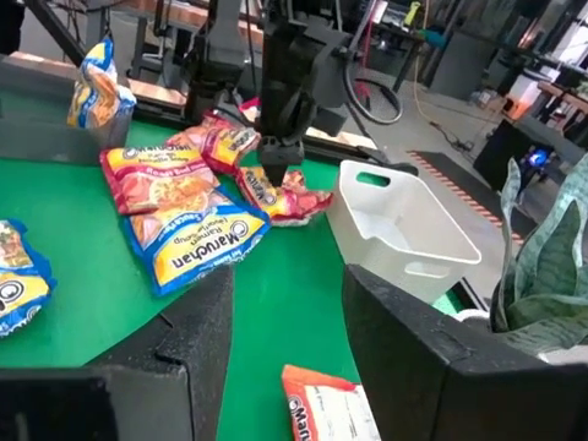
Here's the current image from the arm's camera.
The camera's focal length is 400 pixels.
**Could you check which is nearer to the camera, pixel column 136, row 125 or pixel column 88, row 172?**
pixel column 88, row 172

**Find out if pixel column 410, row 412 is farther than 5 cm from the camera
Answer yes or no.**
Yes

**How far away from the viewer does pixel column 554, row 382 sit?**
It's roughly 4.6 cm from the lens.

